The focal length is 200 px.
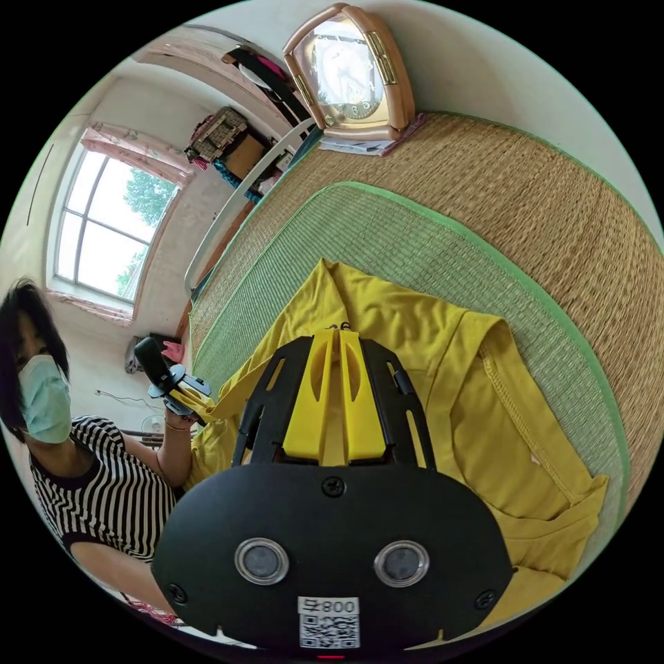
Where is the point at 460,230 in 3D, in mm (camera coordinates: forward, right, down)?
(180, 145, -123)

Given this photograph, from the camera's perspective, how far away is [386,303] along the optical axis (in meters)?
0.20

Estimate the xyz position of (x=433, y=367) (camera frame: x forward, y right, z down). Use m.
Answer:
(0.169, 0.091, 0.029)

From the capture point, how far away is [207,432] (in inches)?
15.70

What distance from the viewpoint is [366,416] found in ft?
0.23

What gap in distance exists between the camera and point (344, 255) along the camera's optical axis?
27.8cm

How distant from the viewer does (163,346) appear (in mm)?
2489

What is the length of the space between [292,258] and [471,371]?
0.35 m

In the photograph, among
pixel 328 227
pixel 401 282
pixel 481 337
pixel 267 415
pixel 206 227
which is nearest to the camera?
pixel 267 415

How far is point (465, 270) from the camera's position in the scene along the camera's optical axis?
6.80 inches

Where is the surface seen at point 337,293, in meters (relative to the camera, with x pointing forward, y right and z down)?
(0.253, 0.003, -0.057)

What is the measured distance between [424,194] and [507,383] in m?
0.26

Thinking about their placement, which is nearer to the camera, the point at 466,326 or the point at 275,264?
the point at 466,326

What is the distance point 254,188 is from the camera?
4.904ft

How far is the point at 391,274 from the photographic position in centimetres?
22.5

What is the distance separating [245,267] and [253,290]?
0.12 metres

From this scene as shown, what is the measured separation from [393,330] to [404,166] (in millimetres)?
292

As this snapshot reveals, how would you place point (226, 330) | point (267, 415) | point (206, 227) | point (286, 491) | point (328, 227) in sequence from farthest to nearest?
point (206, 227), point (226, 330), point (328, 227), point (267, 415), point (286, 491)

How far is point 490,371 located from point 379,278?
16.2cm

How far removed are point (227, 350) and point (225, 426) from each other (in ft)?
0.58

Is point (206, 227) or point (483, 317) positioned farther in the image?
point (206, 227)

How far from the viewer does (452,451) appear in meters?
0.14
